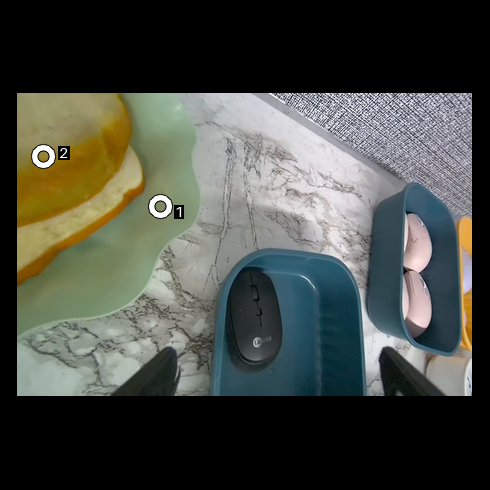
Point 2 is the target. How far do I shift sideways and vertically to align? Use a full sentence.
To point right at point 2, I need to shift 13.1 cm left and 7.1 cm up.
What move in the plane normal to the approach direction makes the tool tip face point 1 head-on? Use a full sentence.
The gripper is lined up with point 1 once it moves 10.2 cm left and 2.2 cm up.
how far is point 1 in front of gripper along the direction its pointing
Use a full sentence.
Looking down the gripper's axis, the fingertips are behind point 1 by 12.2 cm.
